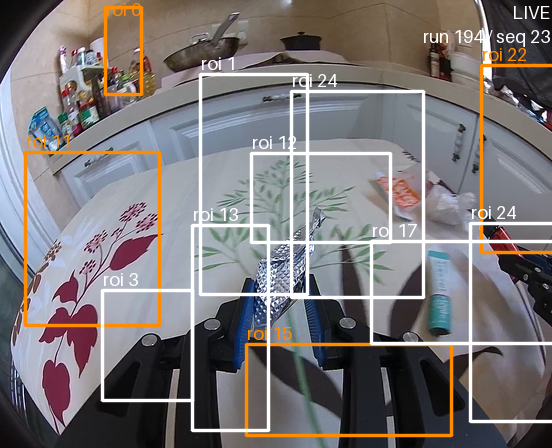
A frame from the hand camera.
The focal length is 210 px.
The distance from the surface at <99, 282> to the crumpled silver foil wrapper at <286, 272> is 235 mm.
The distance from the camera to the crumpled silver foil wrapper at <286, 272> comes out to 122 mm.
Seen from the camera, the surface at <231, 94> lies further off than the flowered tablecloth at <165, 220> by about 243 mm.
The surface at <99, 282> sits 184 mm from the camera.
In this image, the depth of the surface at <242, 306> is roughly 90 mm.
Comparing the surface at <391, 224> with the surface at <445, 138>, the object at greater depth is the surface at <445, 138>.
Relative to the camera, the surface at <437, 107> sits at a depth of 425 mm.
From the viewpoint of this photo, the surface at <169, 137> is 525 mm away.
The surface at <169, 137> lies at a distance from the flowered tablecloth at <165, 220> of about 414 mm.
